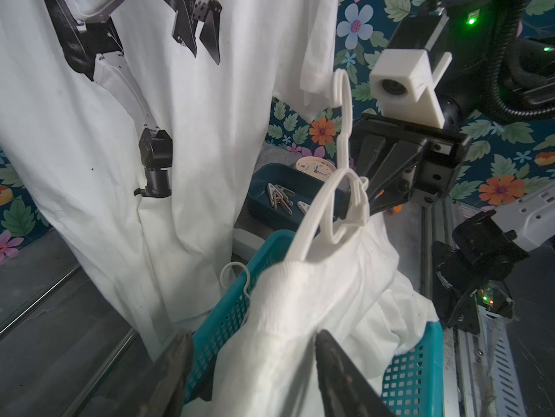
How far does the camera sit from the spot at (35, 351)?
A: 30.1 cm
B: 95.8 cm
C: 53.7 cm
-> A
Find the depth of the dark tray located at (260, 181).
A: 36.3 cm
B: 61.2 cm
-> B
What's the z-distance of the spot at (224, 54) from the camera?
A: 164.0 cm
B: 91.2 cm
C: 50.7 cm
D: 28.2 cm
-> D
Tell me how far into the scene the clothespins located at (279, 197) sits, measured from the camera.
A: 147.9 cm
B: 94.5 cm
C: 60.4 cm
-> C
Tell me the distance from the viewpoint to the spot at (396, 197).
A: 49.9 cm
B: 23.8 cm
-> B
which is deeper the spot at (126, 292) or the spot at (194, 263)
A: the spot at (194, 263)
B: the spot at (126, 292)
-> A
From where this photo was taken, how far away is the spot at (505, 293)?
A: 53.5 cm
B: 108.8 cm
-> A
